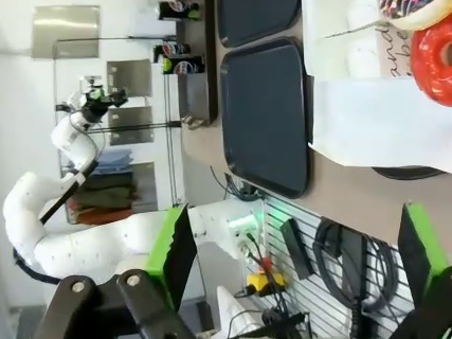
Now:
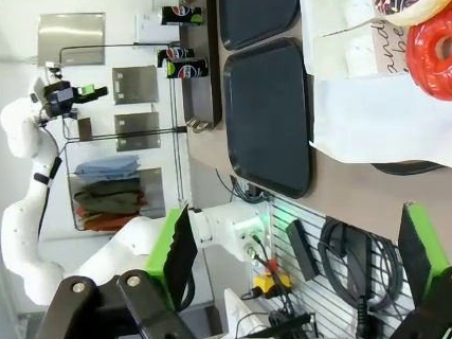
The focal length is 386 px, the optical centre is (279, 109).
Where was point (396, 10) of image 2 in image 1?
[402, 14]
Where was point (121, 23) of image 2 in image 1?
[116, 17]
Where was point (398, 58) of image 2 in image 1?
[402, 62]
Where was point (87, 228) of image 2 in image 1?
[79, 221]
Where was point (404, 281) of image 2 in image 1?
[400, 282]
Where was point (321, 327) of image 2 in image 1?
[315, 327]
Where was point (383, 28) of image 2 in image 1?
[388, 31]
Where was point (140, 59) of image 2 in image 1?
[134, 53]
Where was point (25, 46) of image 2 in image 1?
[20, 37]
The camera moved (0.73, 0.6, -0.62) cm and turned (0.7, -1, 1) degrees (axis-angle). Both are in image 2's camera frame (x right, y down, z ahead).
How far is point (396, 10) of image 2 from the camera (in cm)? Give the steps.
Same point in image 1: (402, 14)
Lens distortion: too large to triangulate
Depth by eye ≈ 28.3 cm
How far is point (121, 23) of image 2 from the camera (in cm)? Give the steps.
Same point in image 1: (116, 17)
Lens distortion: too large to triangulate
Depth by eye ≈ 330.0 cm
